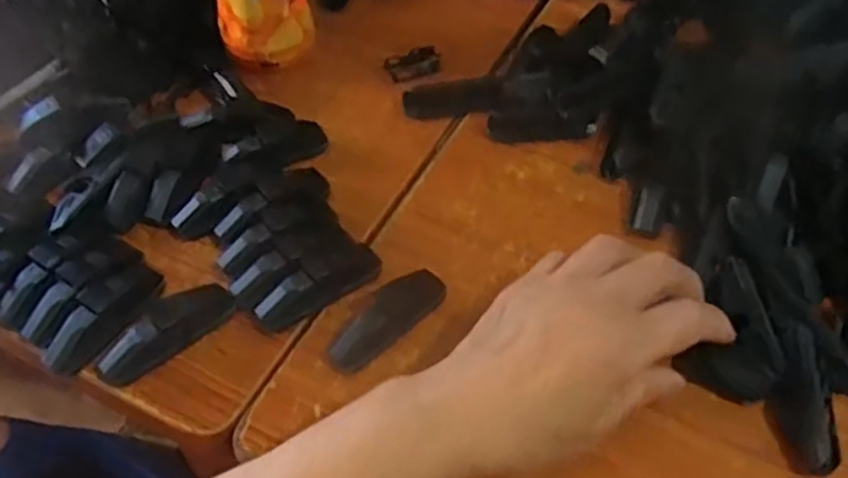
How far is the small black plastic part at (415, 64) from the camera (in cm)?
55.0
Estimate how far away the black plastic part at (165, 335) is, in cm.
39.9
